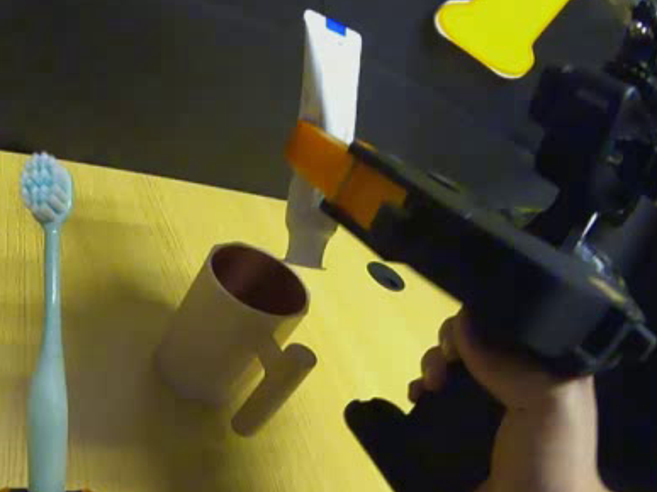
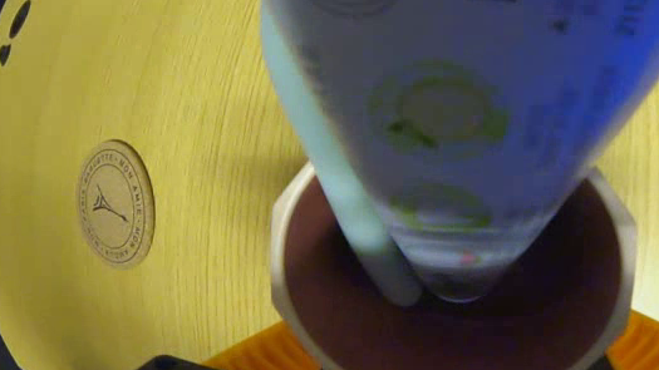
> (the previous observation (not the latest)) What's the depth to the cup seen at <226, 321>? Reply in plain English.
About 322 millimeters.
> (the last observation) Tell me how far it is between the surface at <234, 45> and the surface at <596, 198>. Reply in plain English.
approx 208 millimeters
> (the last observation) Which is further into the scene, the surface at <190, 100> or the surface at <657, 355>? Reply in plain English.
The surface at <190, 100> is further away.
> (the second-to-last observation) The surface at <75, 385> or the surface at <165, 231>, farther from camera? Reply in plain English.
The surface at <165, 231> sits farther back.
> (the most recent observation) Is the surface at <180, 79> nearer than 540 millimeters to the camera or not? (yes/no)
yes
